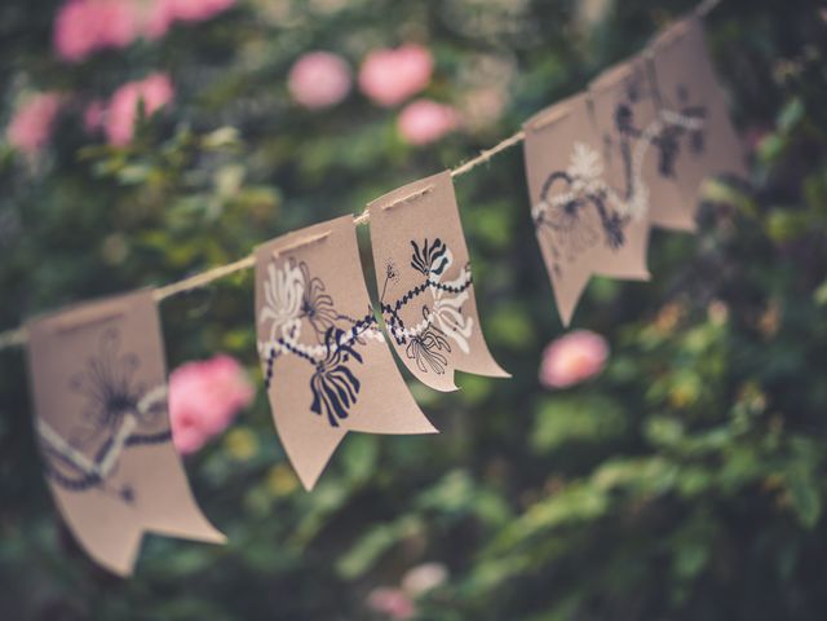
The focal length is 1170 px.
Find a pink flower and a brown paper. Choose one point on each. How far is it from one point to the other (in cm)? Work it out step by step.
Pink flower: at (206, 400), depth ~ 96.3 cm
Brown paper: at (111, 428), depth ~ 63.8 cm
Offset across the image ~ 1.1 cm
Depth offset = 96.3 - 63.8 = 32.5 cm
Total distance = sqrt(offset across the image**2 + depth offset**2) = sqrt(1.1**2 + 32.5**2) = 32.5 cm
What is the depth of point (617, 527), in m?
1.000
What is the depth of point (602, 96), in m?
0.754
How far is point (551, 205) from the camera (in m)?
0.709
